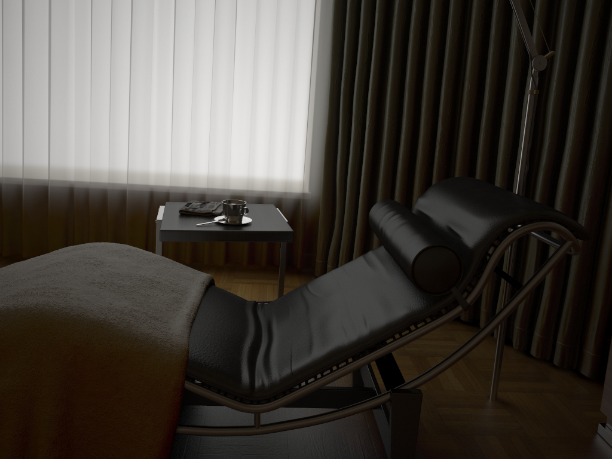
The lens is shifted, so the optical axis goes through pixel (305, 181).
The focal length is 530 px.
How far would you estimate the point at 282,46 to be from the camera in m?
2.93

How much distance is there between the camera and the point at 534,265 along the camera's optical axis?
7.24 feet

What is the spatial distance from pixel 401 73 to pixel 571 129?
2.73ft

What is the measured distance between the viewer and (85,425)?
1222mm

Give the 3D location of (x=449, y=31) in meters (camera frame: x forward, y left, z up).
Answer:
(2.41, -0.65, 0.69)

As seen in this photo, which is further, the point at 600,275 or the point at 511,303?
the point at 600,275

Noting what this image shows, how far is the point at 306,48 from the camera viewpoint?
2950mm

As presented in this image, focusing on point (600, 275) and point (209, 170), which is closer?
point (600, 275)

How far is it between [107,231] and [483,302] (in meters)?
2.06

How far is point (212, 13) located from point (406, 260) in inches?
82.1

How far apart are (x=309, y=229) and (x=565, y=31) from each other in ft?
5.47

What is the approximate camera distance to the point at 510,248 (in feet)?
5.94

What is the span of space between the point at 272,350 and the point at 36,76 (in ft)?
7.32

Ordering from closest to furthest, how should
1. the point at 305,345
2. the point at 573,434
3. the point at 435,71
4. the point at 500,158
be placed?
the point at 305,345, the point at 573,434, the point at 500,158, the point at 435,71

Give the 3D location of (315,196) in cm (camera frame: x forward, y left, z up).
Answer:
(307, -5, -8)

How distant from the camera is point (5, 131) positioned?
9.41 feet

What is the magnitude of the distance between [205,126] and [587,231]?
7.08ft

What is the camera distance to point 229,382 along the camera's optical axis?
4.19 ft

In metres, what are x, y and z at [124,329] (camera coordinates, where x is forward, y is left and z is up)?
(1.24, 0.43, -0.35)

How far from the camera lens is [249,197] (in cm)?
301

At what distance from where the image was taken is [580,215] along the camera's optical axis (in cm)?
208

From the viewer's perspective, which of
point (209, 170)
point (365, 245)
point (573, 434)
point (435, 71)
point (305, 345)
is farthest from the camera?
point (209, 170)
